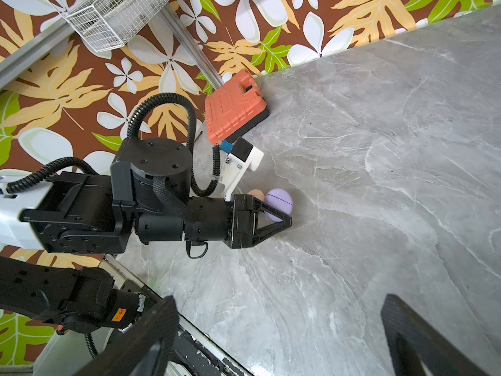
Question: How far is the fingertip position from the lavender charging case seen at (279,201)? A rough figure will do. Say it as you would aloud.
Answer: two hundred thirty-nine millimetres

